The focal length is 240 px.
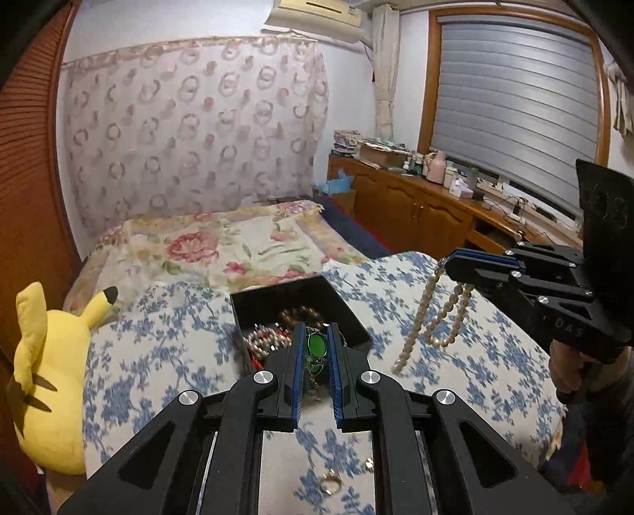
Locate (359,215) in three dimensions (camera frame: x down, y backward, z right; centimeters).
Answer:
(-45.4, -200.5, 36.2)

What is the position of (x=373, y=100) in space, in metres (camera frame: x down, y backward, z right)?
(-1.677, -1.948, 0.567)

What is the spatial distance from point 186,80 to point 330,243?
5.524 feet

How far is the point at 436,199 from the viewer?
134.1 centimetres

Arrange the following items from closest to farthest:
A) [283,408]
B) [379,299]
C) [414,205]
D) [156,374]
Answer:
[283,408], [156,374], [379,299], [414,205]

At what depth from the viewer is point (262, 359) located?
260 mm

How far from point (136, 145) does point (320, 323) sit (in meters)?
1.98

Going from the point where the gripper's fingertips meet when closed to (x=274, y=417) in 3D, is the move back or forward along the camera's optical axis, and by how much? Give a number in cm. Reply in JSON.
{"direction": "back", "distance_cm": 6.5}

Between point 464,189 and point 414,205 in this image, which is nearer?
point 464,189

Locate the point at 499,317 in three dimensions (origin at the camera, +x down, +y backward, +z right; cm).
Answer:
(9.1, -36.3, 34.9)

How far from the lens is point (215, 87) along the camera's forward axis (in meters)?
1.38

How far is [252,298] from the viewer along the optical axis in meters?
0.30

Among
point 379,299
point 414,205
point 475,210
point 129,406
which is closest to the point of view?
point 129,406

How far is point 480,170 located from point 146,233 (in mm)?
2190

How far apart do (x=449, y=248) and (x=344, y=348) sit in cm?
147.1

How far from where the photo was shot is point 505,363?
0.27 metres

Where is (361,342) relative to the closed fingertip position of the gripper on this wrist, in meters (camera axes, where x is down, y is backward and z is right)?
(0.047, -0.133, 0.050)

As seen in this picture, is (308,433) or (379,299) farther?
(379,299)

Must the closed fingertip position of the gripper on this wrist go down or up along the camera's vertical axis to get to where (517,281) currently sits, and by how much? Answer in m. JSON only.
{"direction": "up", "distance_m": 0.028}

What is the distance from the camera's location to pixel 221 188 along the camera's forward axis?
1880mm

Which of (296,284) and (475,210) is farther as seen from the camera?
(475,210)

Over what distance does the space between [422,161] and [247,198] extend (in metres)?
1.52

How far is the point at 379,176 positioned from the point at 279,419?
1871 millimetres

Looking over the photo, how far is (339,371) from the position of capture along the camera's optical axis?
0.277 feet

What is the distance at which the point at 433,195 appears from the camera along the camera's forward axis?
53.26 inches

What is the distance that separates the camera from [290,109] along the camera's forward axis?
1747 mm

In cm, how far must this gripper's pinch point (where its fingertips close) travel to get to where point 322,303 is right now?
21.0
